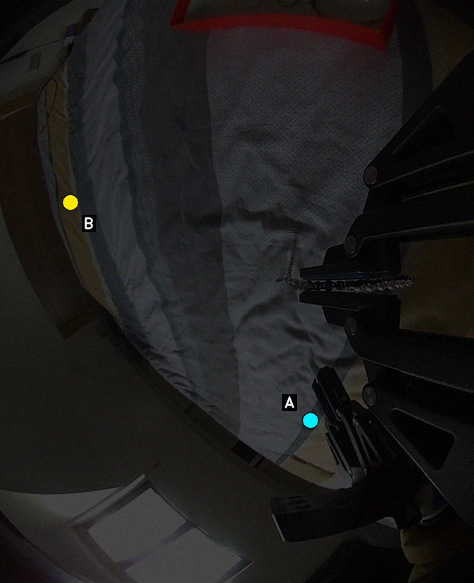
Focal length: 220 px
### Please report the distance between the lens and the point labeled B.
approximately 79.4 cm

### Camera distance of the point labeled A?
approximately 36.9 cm

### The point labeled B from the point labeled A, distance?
approximately 127.6 cm

